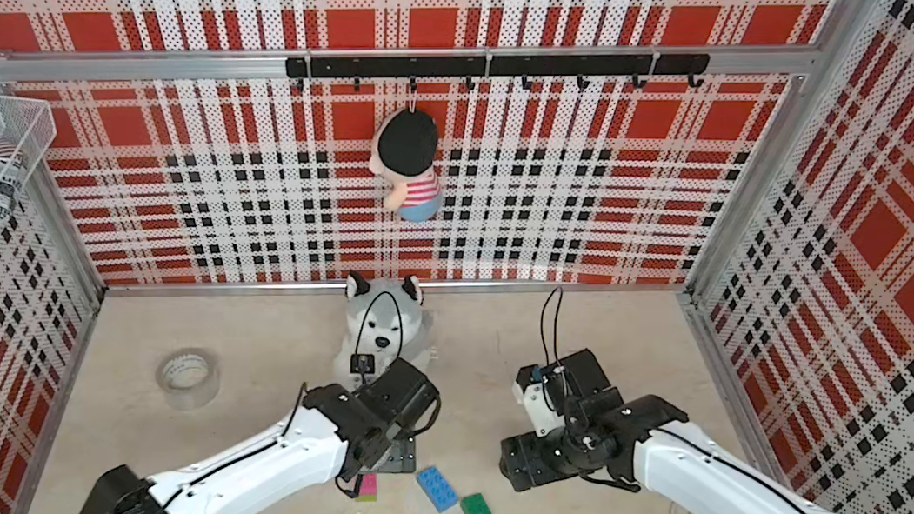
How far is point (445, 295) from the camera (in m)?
1.31
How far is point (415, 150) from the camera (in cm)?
94.9
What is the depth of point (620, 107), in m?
1.00
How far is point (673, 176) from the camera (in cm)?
109.7
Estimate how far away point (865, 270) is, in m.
0.86
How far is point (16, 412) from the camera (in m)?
1.02
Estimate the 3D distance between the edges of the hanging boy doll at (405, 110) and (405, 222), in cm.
16.9
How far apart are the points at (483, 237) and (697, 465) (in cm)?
74.4
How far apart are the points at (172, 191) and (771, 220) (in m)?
1.02
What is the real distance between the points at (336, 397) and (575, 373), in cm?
26.3
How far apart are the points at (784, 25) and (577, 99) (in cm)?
28.6
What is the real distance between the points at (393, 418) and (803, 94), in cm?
80.6
